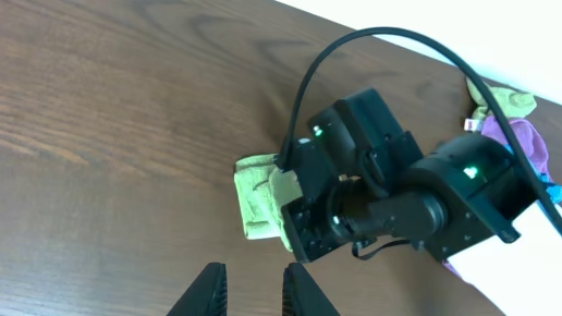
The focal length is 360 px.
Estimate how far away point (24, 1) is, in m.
0.472
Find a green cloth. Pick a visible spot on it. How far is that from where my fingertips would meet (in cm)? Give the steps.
Where the fingertips would meet: pixel (248, 280), depth ≈ 9.5 cm
Green cloth: pixel (267, 186), depth ≈ 49.2 cm
Ahead = object depth − fingertip depth = 49.2 − 9.5 = 39.7 cm
Right of the fingertips ≈ 2.2 cm
Down from the fingertips ≈ 1.0 cm
Straight-line distance = √(ahead² + right² + down²) = √(39.7² + 2.2² + 1.0²) = 39.8 cm
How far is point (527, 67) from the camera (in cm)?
74.8
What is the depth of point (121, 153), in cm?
46.3
